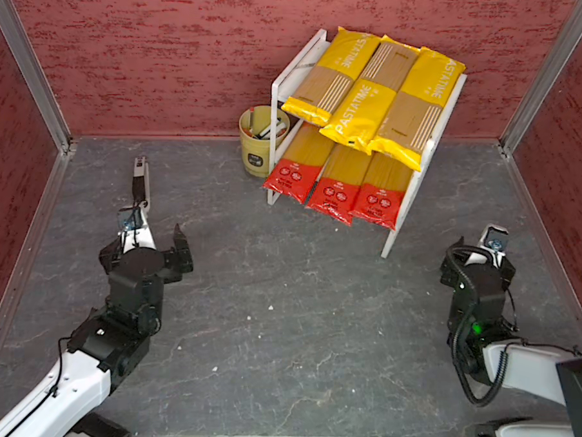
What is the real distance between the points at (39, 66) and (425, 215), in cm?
96.6
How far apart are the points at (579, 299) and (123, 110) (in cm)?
114.8
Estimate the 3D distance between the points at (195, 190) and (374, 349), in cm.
53.8
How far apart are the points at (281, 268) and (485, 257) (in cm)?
41.0
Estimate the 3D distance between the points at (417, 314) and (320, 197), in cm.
31.4
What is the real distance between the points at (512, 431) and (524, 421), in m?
0.029
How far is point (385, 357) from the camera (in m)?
0.878
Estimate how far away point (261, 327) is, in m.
0.916
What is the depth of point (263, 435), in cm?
79.3
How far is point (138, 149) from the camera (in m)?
1.214
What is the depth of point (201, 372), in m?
0.857
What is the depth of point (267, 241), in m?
1.043
